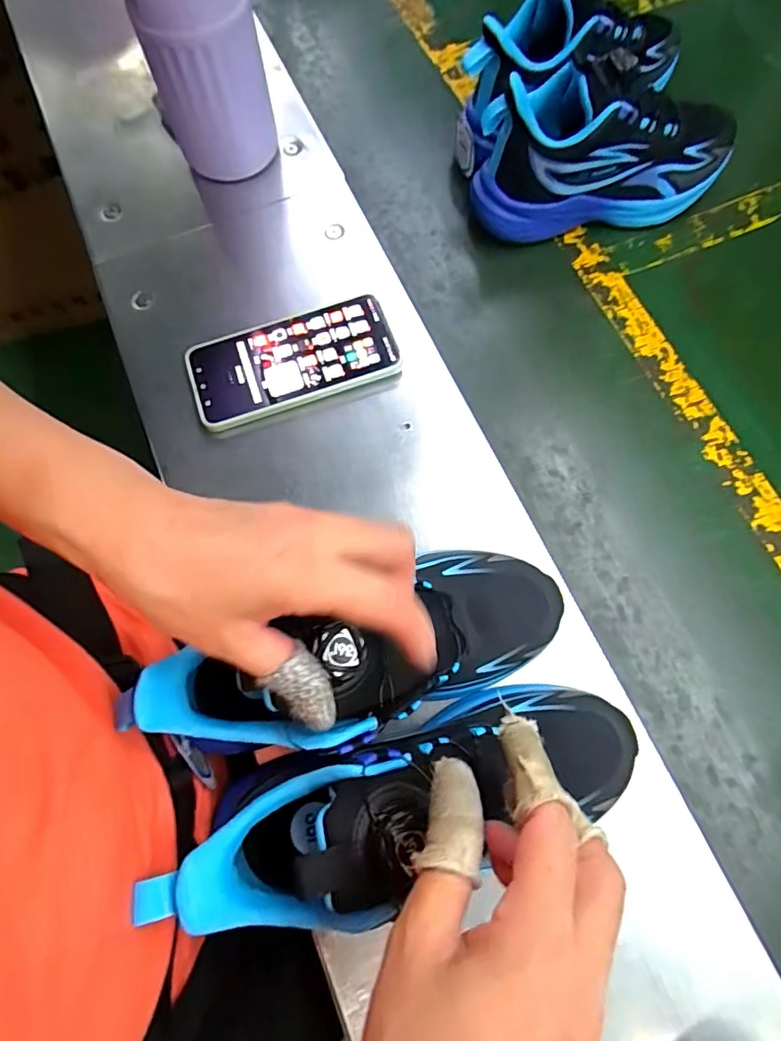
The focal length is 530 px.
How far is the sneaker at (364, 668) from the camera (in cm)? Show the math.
Opposite edges: (119, 729), (534, 567)
Actual size across the view ≈ 24.7 cm
Apparent size = √((534 − 119)² + (729 − 567)²) = 445 px
Distance = focal length × actual size / apparent size = 530 × 24.7 / 445 = 29.4 cm
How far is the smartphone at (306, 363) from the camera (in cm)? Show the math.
Opposite edges: (192, 393), (391, 330)
Actual size across the view ≈ 16.4 cm
Apparent size = √((391 − 192)² + (393 − 330)²) = 209 px
Distance = focal length × actual size / apparent size = 530 × 16.4 / 209 = 41.6 cm
